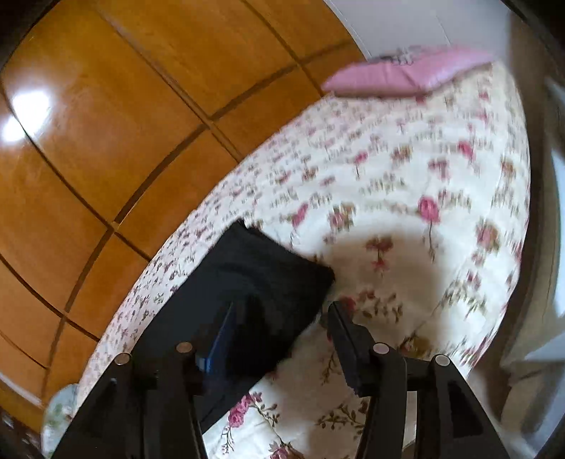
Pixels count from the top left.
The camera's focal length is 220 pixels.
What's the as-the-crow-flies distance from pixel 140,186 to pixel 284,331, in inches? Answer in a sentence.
The actual distance between pixel 140,186 and pixel 284,331 is close to 20.8 in.

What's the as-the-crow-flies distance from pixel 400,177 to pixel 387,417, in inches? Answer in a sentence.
The actual distance between pixel 400,177 and pixel 387,417 is close to 7.2 in.

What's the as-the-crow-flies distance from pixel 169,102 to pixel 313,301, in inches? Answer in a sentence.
The actual distance between pixel 169,102 and pixel 313,301 is close to 22.6 in.

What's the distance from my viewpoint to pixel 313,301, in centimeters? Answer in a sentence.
Pixel 313,301 sits 13.8 cm from the camera.

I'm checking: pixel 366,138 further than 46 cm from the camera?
no

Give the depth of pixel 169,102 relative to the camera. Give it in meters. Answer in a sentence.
Seen from the camera, pixel 169,102 lies at a depth of 0.439 m.

